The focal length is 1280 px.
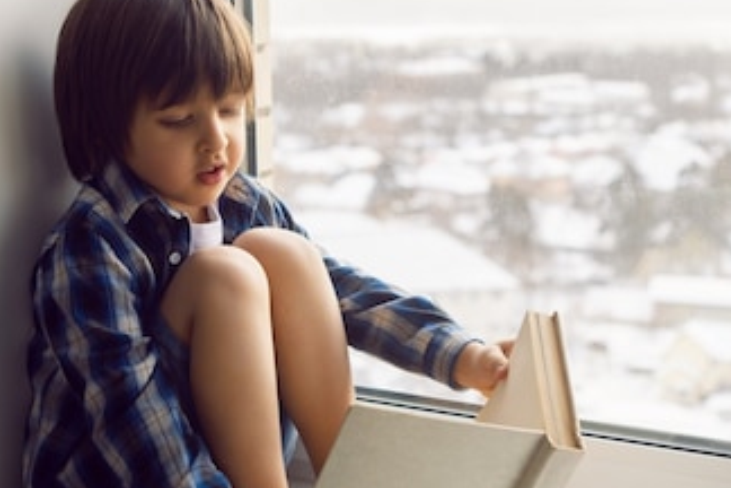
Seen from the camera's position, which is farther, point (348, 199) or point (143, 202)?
point (348, 199)

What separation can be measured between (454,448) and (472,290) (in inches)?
14.3

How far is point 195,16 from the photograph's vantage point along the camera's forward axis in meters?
1.00

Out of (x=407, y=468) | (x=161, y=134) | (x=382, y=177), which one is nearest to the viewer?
(x=407, y=468)

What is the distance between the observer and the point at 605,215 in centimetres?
107

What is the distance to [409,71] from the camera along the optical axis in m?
1.15

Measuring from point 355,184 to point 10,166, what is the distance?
1.02 feet

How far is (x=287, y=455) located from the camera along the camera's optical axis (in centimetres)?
108

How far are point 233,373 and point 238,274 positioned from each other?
75mm

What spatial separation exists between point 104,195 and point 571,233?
0.39m

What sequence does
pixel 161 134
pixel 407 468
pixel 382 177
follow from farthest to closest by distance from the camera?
pixel 382 177 > pixel 161 134 > pixel 407 468

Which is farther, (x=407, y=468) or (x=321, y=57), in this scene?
(x=321, y=57)

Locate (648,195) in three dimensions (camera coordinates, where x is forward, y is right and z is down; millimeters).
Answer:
(1044, 233, -40)

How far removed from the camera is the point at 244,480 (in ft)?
3.15

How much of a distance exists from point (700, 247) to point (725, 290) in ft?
0.13

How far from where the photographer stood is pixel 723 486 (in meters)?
1.02

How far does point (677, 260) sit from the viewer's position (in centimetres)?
104

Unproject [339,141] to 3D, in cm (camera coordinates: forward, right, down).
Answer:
(121, -2, -10)

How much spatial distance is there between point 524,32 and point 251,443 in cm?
41

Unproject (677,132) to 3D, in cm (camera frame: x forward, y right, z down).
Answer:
(102, 25, -9)

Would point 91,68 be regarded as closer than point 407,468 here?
No

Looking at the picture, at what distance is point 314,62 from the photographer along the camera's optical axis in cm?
121

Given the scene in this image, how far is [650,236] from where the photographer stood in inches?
41.2
